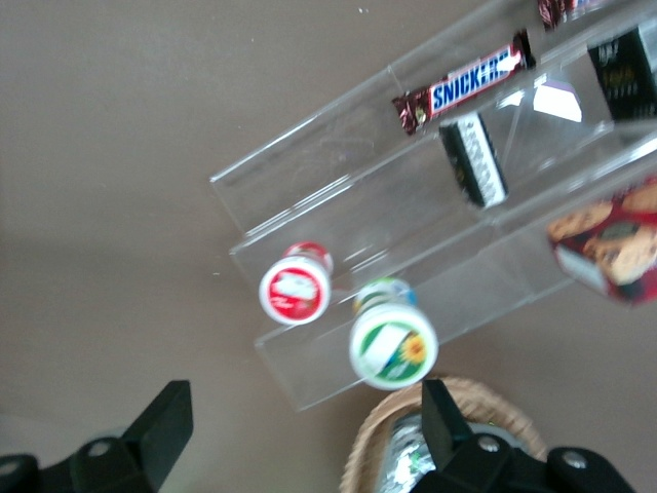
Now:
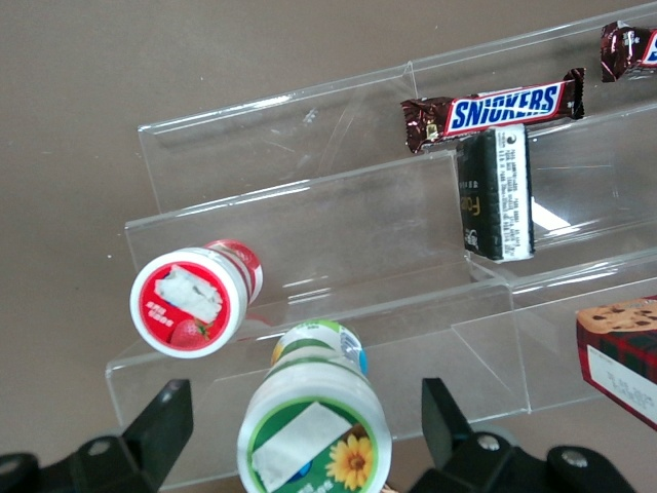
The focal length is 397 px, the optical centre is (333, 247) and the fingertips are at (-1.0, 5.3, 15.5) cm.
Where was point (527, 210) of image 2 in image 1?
[494, 167]
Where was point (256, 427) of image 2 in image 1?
[359, 344]
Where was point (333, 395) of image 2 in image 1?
[395, 318]
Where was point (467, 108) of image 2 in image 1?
[442, 90]
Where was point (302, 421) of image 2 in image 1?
[382, 335]
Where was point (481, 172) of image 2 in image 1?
[457, 151]
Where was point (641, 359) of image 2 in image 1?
[581, 252]
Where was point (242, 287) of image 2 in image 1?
[325, 272]
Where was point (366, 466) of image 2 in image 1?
[422, 349]
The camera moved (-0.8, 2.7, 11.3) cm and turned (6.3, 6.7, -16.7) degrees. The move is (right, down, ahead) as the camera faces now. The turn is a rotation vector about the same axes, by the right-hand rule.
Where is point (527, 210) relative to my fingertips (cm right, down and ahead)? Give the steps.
In image 1: (494, 167)
Lens distortion: small
Corrected for the turn = (494, 167) rotated by (-6.3, -6.7, 16.7) degrees = (450, 254)
Shift in x = 450 - 527 = -77 px
Pixels from centre = 450 - 333 = 117 px
Depth = (focal length · move right - pixels from centre · move ahead) / shift = (397 · (-0.8) - 117 · 11.3) / (-77) = (-317.6 - 1322.1) / (-77) = -1639.7 / (-77) = 21.3 cm
Right of the camera = (x - centre x) · depth / focal length = (527 - 333) · 21.3 / 397 = 10.4 cm
Down from the camera = (y - centre y) · depth / focal length = (210 - 247) · 21.3 / 397 = -2.0 cm
Offset = (right, down, depth) - fingertips = (10.4, -2.0, 21.3) - (-1.0, 5.3, 15.5) = (11.4, -7.3, 5.8) cm
Between the fingers? no
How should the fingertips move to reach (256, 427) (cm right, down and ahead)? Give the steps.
In image 1: (359, 344)
Lens distortion: small
Corrected for the turn = (359, 344) rotated by (-6.3, -6.7, 16.7) degrees = (277, 388)
Shift in y = 388 - 427 = -39 px
Pixels from centre = 388 - 247 = 141 px
Depth = (focal length · move down - pixels from centre · move ahead) / shift = (397 · 2.7 - 141 · 11.3) / (-39) = (1071.9 - 1593.3) / (-39) = -521.4 / (-39) = 13.4 cm
Right of the camera = (x - centre x) · depth / focal length = (256 - 333) · 13.4 / 397 = -2.6 cm
Down from the camera = (y - centre y) · depth / focal length = (427 - 247) · 13.4 / 397 = 6.1 cm
Offset = (right, down, depth) - fingertips = (-2.6, 6.1, 13.4) - (-1.0, 5.3, 15.5) = (-1.6, 0.8, -2.1) cm
Between the fingers? yes
